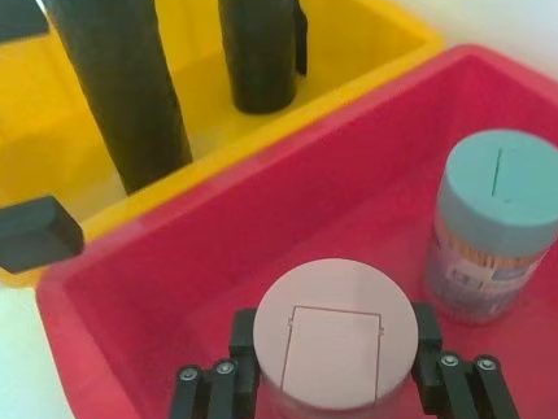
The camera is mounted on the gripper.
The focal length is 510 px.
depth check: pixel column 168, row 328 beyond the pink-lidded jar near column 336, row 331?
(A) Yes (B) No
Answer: A
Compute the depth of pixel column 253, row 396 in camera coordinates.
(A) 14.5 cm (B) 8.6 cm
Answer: A
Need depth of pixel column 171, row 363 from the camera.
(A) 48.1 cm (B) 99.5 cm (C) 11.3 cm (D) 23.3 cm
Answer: D
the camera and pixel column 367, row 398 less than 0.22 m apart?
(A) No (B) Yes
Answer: B
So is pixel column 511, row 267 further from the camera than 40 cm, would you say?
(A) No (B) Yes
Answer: A
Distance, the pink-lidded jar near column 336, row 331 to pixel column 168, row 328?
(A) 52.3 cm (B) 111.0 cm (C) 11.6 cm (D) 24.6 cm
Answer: C
